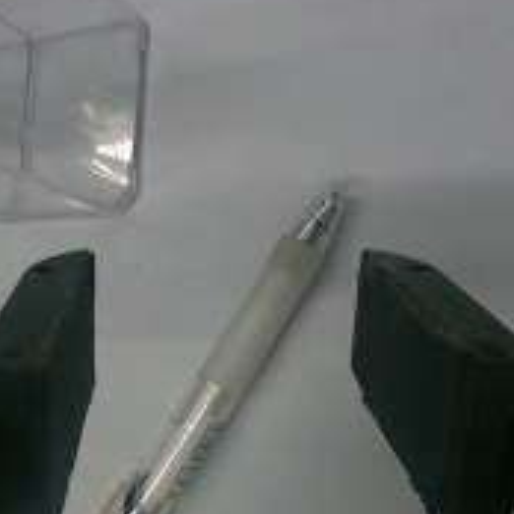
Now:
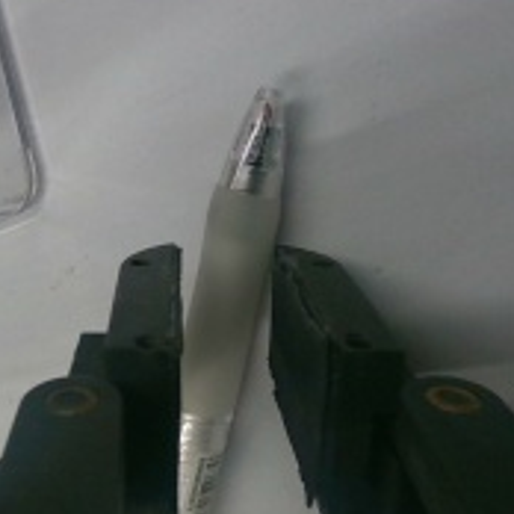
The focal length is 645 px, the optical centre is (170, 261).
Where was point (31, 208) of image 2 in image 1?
[119, 211]
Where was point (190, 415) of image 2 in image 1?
[214, 385]
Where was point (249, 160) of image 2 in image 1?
[316, 223]
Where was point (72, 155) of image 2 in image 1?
[169, 183]
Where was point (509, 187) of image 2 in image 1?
[475, 292]
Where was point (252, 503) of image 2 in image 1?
[226, 474]
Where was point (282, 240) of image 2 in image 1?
[313, 286]
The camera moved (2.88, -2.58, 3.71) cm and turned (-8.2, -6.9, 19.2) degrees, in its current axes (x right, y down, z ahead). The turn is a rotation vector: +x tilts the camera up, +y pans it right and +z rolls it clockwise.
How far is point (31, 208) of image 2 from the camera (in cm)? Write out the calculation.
Same point in image 1: (119, 211)
Lens distortion: small
Corrected for the turn = (119, 211) rotated by (8.2, 6.9, -19.2) degrees = (166, 126)
Shift in x = 166 − 31 = 135 px
Pixels from centre = 166 − 170 = -4 px
Depth = (focal length × move right − pixels from centre × move ahead) ÷ shift = (645 × 2.88 − (-4) × 3.71) ÷ 135 = (1857.6 − (-14.84)) ÷ 135 = 1872.44 ÷ 135 = 13.9 cm
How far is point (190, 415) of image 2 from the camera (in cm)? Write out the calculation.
Same point in image 1: (214, 385)
Lens distortion: small
Corrected for the turn = (214, 385) rotated by (8.2, 6.9, -19.2) degrees = (314, 260)
Shift in y = 260 − 415 = -155 px
Pixels from centre = 260 − 261 = -1 px
Depth = (focal length × move down − pixels from centre × move ahead) ÷ shift = (645 × (-2.58) − (-1) × 3.71) ÷ (-155) = (-1664.1 − (-3.71)) ÷ (-155) = -1660.39 ÷ (-155) = 10.7 cm
